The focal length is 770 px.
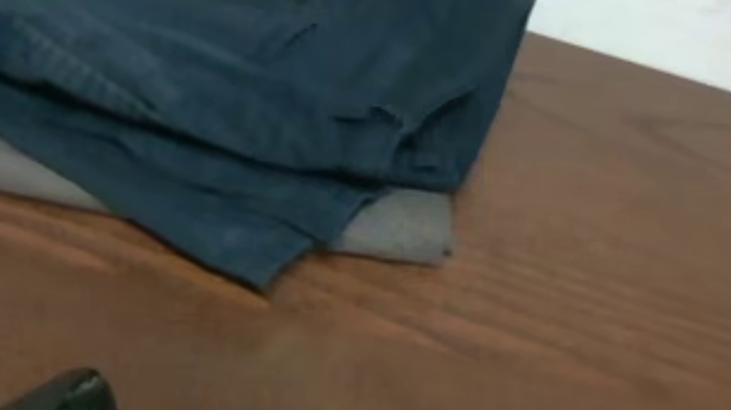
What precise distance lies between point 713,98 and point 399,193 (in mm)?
354

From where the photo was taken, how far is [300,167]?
1.131 feet

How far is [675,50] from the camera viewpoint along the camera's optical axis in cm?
58.6

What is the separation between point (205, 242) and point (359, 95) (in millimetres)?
111

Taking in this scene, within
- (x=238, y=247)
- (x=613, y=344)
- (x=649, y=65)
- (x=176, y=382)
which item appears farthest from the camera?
(x=649, y=65)

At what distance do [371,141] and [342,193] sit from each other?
0.103 ft

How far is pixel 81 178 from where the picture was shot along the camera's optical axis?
13.09 inches

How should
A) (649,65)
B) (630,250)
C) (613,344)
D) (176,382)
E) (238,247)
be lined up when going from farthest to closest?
(649,65) → (630,250) → (613,344) → (238,247) → (176,382)

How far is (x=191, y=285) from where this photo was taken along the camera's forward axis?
326mm

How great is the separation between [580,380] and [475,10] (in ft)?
0.773

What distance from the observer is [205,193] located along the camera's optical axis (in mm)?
336

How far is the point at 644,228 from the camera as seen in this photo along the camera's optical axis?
1.389 feet

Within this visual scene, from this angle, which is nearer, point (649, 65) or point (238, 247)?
point (238, 247)

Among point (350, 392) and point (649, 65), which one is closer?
point (350, 392)

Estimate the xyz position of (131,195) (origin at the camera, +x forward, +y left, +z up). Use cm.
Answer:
(33.1, 9.3, 0.5)

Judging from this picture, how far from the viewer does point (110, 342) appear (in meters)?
0.298

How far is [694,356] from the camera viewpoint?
354 mm

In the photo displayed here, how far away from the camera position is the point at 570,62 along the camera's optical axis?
0.572m

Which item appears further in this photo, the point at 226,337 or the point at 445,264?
the point at 445,264

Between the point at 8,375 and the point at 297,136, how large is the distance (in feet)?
0.467

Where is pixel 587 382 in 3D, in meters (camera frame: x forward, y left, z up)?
(0.328, -0.095, -0.076)

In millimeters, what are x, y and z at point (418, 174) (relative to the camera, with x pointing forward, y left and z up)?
(367, -26, 15)
